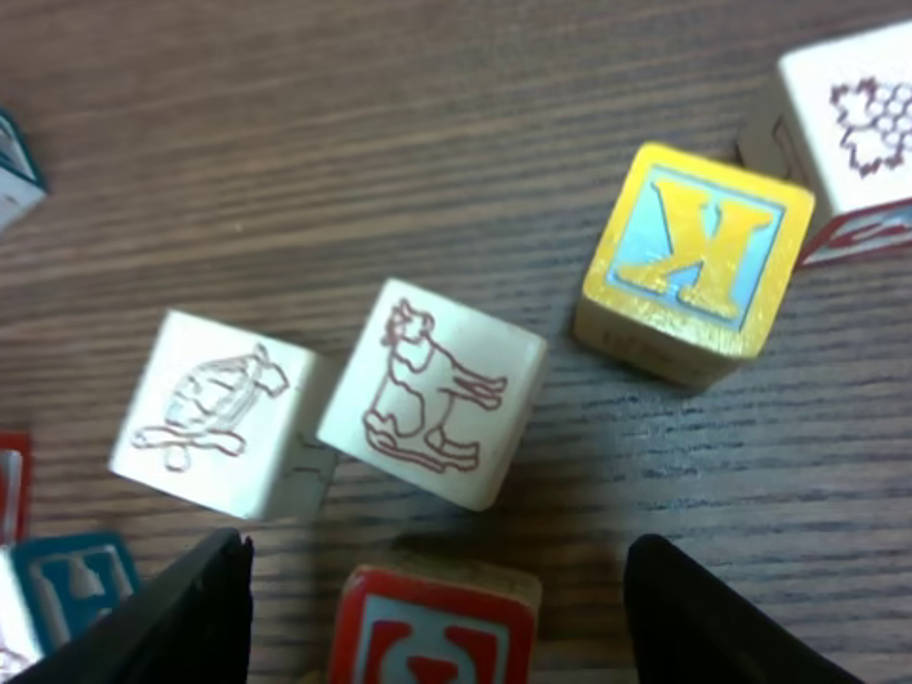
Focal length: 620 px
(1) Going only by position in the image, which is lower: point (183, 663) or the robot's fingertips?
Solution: point (183, 663)
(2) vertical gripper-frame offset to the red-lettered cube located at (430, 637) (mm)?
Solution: 7mm down
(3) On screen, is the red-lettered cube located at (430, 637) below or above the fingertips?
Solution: below
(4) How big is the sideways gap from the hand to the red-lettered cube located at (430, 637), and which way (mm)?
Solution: 4mm to the left
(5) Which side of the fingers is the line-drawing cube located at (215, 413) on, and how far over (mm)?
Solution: 41mm to the left
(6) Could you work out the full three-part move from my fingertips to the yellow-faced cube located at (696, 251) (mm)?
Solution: 38mm to the right, then 43mm up, then 24mm forward
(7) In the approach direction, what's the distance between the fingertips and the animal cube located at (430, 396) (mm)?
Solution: approximately 15mm
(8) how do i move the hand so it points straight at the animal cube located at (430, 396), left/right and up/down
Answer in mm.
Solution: 4mm to the left, then 21mm up
